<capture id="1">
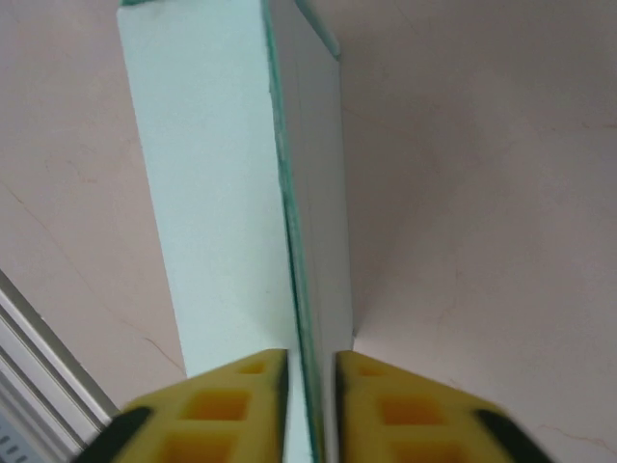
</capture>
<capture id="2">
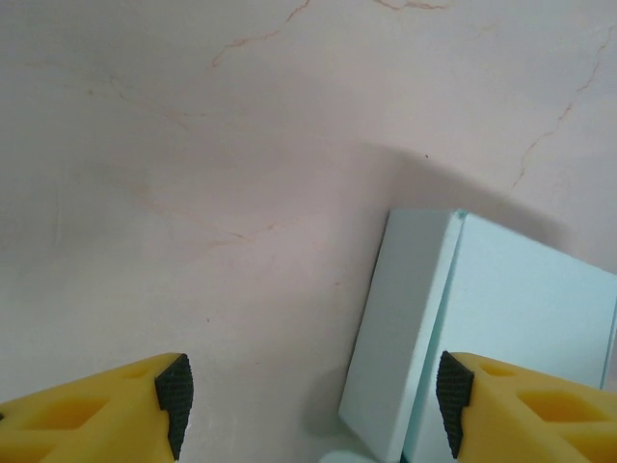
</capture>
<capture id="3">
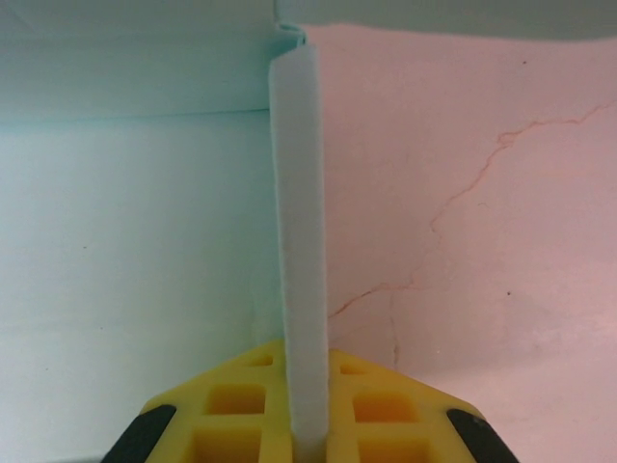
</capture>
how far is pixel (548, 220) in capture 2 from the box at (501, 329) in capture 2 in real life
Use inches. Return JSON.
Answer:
{"estimate_in": 4.7}
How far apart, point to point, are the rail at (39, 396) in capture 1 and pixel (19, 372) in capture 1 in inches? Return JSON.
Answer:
{"estimate_in": 1.0}
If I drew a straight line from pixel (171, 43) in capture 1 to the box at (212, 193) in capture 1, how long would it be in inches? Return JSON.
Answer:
{"estimate_in": 1.4}
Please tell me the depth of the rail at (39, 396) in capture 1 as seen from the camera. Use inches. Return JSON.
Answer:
{"estimate_in": 11.4}
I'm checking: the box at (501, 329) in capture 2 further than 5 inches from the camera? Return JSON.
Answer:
{"estimate": true}
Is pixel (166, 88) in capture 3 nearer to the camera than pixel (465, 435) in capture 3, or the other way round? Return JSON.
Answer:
{"estimate": "pixel (465, 435) in capture 3"}
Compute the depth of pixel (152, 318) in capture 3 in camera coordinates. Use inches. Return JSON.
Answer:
{"estimate_in": 3.7}
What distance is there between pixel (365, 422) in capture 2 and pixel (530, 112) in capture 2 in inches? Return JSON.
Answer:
{"estimate_in": 7.9}
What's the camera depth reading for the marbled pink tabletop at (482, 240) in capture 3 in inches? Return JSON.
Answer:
{"estimate_in": 3.9}
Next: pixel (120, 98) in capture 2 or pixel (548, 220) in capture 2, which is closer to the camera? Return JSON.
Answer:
{"estimate": "pixel (120, 98) in capture 2"}
